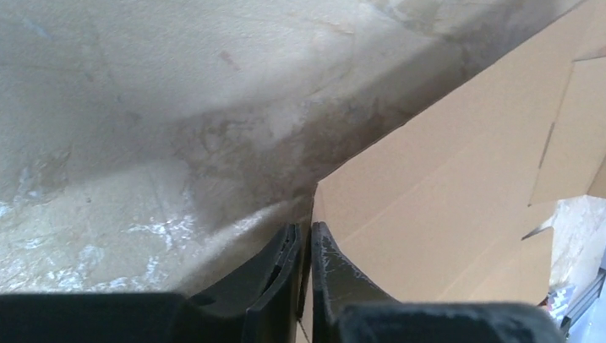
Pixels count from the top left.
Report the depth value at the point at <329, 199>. That's 17.3cm.
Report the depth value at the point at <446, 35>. That's 25.9cm.
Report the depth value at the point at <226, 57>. That's 17.5cm.
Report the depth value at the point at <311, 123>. That's 21.4cm.
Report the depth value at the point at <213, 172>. That's 18.8cm.
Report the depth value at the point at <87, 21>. That's 14.2cm.
